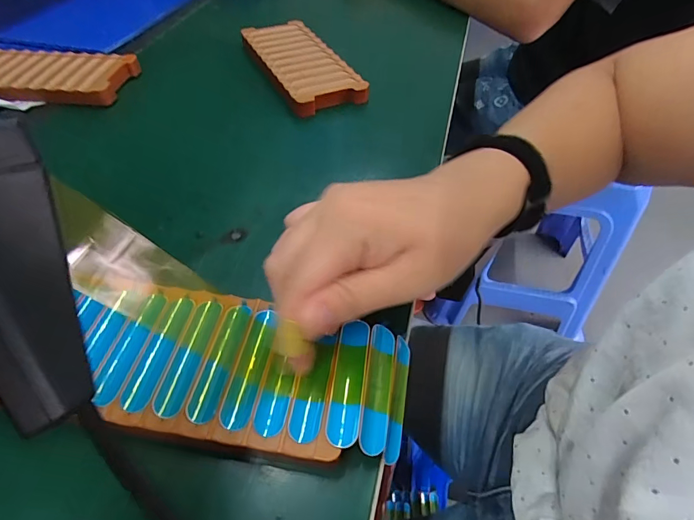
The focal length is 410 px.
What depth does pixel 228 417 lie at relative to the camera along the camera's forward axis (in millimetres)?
182

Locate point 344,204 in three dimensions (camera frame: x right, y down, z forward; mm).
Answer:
(-1, -24, 177)

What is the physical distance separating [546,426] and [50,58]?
1.868 ft

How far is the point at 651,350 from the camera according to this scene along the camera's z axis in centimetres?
19.3

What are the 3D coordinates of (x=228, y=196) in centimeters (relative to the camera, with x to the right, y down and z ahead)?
(-21.6, -11.7, 74.1)

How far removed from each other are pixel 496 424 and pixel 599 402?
0.184 meters

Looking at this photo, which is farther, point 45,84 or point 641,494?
point 45,84

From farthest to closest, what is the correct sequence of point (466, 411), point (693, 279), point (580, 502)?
point (466, 411) → point (580, 502) → point (693, 279)

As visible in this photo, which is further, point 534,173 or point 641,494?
point 534,173

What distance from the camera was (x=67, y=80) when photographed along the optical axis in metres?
0.376

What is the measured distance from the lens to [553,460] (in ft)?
0.957

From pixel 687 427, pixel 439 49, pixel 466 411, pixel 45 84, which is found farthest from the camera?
pixel 439 49

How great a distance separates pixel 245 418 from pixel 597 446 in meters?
0.171

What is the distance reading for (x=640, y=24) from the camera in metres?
0.516

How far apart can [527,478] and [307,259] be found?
0.773ft

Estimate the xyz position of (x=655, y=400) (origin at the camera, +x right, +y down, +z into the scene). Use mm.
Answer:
(129, 59, 173)

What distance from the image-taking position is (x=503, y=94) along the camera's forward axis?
742 millimetres

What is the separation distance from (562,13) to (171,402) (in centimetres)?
58.1

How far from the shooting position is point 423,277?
0.182m

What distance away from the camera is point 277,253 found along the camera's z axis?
19.0 cm

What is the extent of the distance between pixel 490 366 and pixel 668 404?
291mm

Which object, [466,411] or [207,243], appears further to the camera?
[466,411]

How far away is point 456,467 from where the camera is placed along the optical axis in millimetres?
435
